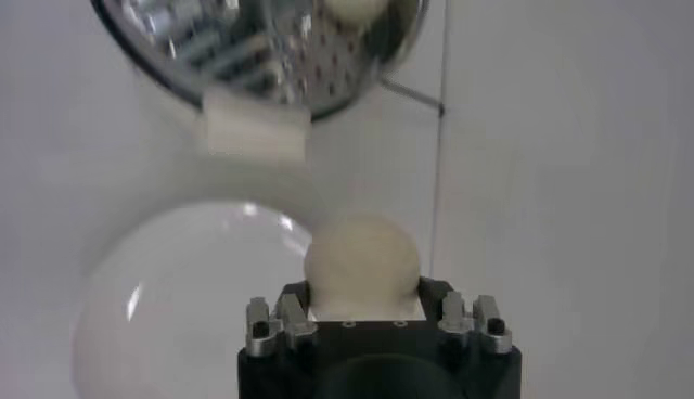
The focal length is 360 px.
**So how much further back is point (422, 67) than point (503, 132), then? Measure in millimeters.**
~113 millimeters

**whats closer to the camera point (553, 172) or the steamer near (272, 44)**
the steamer near (272, 44)

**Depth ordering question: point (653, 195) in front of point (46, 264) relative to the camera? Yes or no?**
yes

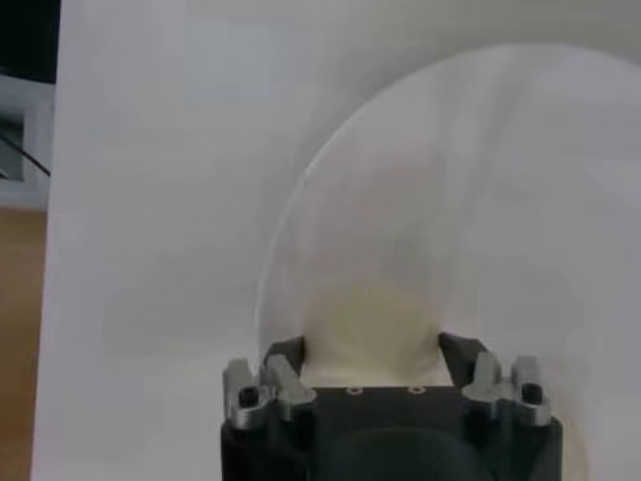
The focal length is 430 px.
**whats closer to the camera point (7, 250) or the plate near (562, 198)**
the plate near (562, 198)

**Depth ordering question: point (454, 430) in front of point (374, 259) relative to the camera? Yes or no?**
yes

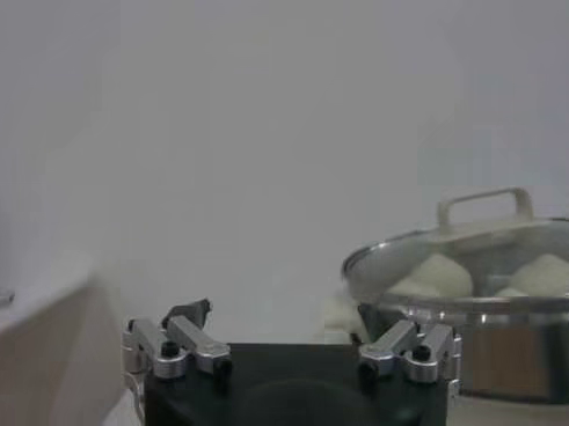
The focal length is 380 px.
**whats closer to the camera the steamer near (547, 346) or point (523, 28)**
the steamer near (547, 346)

